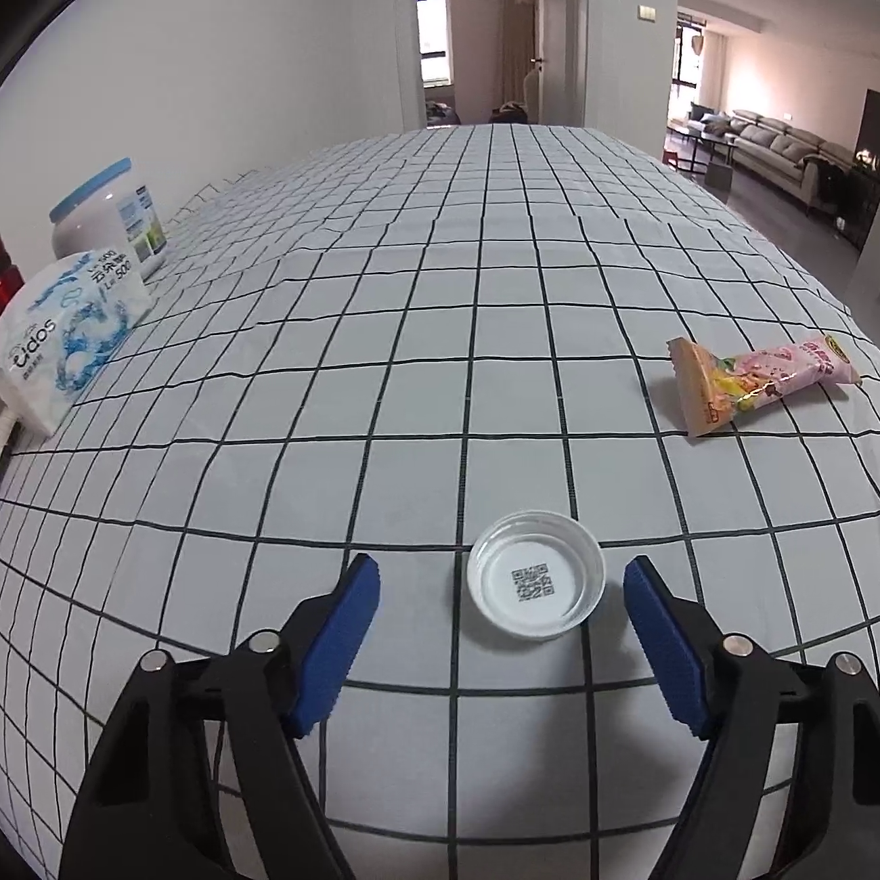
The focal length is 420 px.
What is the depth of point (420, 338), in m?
0.203
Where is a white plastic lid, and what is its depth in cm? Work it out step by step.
Pixel: (535, 573)
Endpoints: (466, 575), (604, 575)
Apparent span = 604 - 466 = 138 px
Actual span ≈ 4.2 cm
Depth = focal length · actual span / apparent span = 420 · 4.2 / 138 = 12.8 cm
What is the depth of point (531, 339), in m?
0.200
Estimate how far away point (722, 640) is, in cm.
7.2
